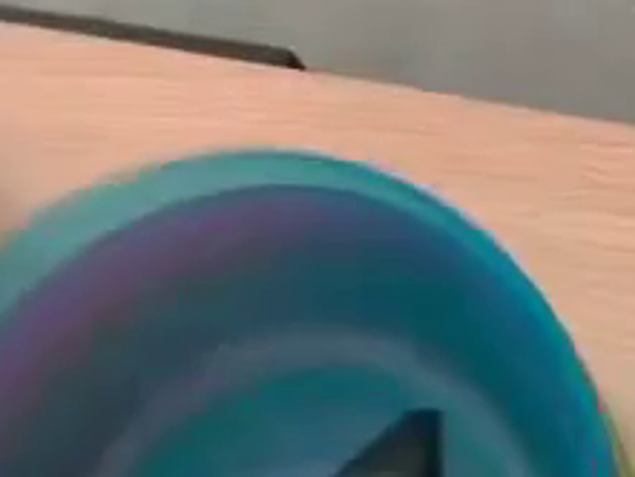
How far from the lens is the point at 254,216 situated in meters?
0.168

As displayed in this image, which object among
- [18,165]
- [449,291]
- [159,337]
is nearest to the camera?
[449,291]

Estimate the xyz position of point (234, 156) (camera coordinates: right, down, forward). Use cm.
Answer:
(-1.4, -1.4, 16.8)

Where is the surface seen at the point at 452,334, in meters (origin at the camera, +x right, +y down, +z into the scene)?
(0.023, 0.017, 0.159)

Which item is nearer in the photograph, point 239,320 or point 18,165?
point 239,320

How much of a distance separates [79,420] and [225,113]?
4.57 inches

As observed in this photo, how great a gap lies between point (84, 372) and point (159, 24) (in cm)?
167.4

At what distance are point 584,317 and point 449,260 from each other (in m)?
0.061

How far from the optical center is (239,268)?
0.175 meters

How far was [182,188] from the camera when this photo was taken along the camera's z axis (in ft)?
0.556

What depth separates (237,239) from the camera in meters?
0.172

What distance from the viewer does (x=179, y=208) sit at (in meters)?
0.169

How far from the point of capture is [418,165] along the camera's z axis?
0.764 feet

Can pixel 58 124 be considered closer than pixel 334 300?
No

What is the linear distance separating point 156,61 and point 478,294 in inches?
6.82

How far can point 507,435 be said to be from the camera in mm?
156

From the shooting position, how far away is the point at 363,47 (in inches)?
61.45

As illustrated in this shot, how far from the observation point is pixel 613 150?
21.0 cm

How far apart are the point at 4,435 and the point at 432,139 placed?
120mm

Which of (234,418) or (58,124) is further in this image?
(58,124)

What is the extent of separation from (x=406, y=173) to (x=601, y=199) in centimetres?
5.1

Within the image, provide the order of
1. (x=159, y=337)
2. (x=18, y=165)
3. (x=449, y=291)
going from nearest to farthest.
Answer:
(x=449, y=291) → (x=159, y=337) → (x=18, y=165)

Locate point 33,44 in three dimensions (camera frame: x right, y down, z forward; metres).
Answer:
(-0.088, -0.061, 0.318)
